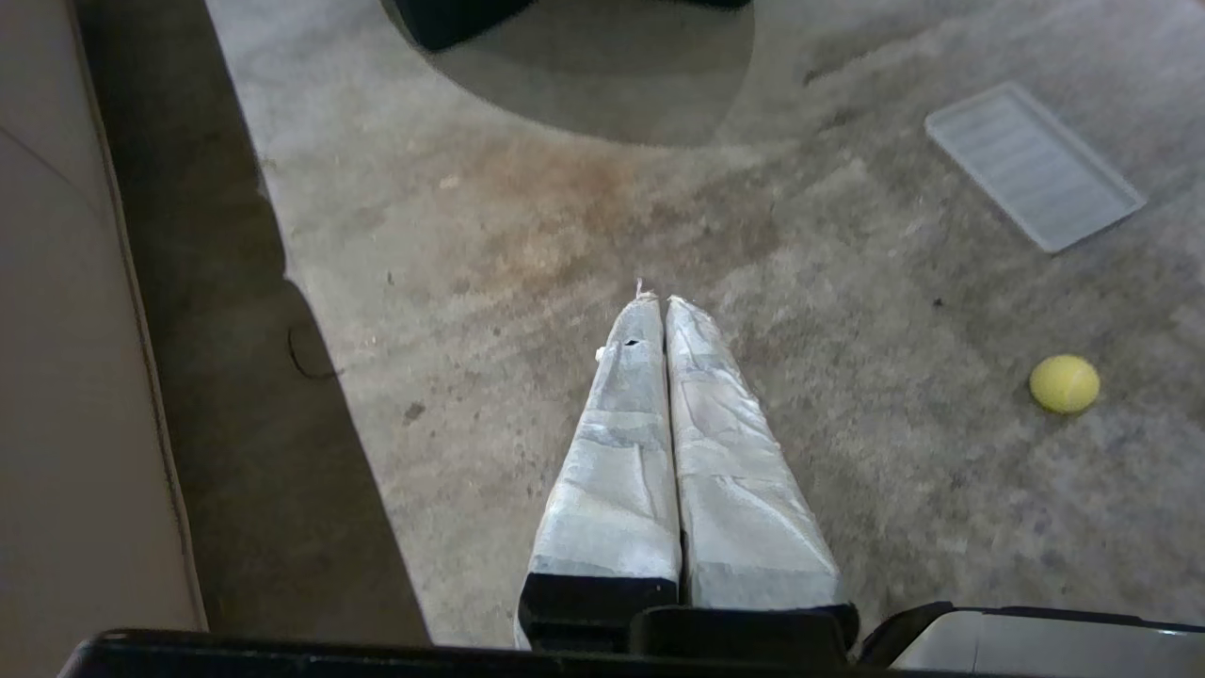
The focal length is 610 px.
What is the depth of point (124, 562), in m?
0.427
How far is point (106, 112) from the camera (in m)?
0.934
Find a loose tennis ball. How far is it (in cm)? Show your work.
Position in the image: (1063, 383)
Opposite edges: (1064, 354), (1064, 415)
Span in the image = 415 − 354 = 61 px
Actual span ≈ 7.1 cm
Distance from the camera = focal length × actual span / span in the image = 610 × 7.1 / 61 = 71.0 cm
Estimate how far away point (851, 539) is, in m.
0.670
